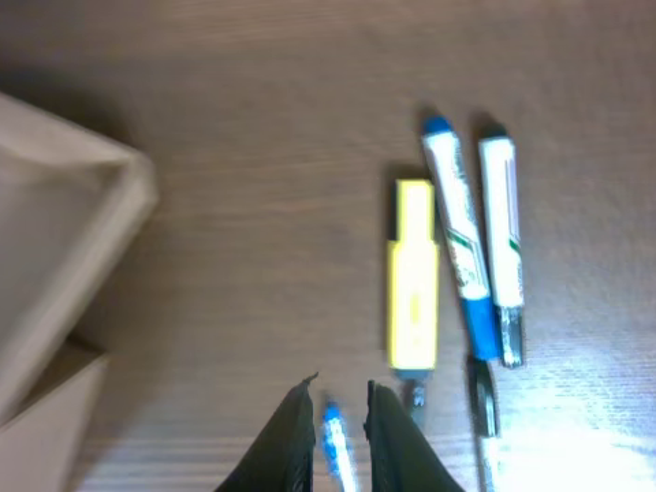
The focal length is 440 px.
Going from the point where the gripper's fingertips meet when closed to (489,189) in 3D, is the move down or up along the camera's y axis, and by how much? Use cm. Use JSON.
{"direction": "up", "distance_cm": 6.6}

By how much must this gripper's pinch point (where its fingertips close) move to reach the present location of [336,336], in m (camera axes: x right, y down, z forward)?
(0.003, 0.022, 0.179)

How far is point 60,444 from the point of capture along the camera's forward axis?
0.901 ft

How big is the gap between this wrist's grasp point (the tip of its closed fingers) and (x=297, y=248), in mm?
176

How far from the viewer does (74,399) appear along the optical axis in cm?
27.2

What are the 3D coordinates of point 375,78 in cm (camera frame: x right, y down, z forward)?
(2.7, -9.4, 24.7)

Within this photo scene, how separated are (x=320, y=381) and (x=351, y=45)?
0.659 ft

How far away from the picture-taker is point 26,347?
19.6cm

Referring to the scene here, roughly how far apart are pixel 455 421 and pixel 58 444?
0.244m

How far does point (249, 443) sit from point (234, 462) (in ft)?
0.058

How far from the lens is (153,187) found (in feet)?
0.871

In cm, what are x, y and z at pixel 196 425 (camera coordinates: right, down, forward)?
(-8.5, 11.7, 29.0)

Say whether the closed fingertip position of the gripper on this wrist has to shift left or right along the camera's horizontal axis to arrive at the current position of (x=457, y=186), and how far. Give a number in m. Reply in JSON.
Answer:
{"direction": "right", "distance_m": 0.068}

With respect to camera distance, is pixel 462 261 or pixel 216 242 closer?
pixel 462 261

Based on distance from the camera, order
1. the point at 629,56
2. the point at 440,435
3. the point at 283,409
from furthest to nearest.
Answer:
the point at 440,435 > the point at 629,56 > the point at 283,409

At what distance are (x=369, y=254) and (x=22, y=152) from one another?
8.38 inches

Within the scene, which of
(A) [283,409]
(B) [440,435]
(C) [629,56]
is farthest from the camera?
(B) [440,435]

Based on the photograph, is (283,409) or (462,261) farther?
(462,261)

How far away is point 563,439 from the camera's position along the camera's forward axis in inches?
10.90

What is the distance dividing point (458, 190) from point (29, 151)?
24.6cm

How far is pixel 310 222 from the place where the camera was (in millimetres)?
263

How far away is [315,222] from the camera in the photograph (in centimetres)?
26.3

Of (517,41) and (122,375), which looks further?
(122,375)

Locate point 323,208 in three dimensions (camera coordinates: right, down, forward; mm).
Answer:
(-2, -22, 261)

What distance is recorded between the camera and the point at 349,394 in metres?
0.280

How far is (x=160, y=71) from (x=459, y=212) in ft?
0.613

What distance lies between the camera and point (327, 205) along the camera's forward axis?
0.855 feet
